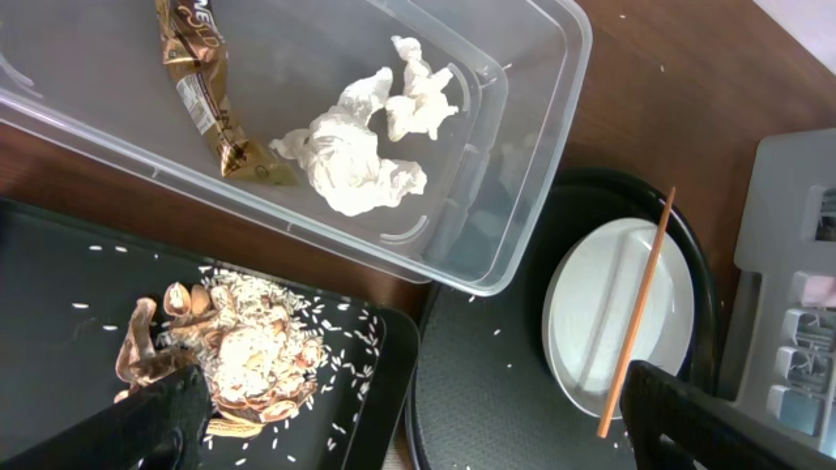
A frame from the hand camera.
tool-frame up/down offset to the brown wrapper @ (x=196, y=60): Up: 0.06 m.
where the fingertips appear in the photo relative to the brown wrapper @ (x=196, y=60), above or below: Below.
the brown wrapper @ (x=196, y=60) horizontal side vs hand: Left.
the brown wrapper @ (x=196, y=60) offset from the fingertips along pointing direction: 0.18 m.
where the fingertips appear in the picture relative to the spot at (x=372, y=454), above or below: Above.
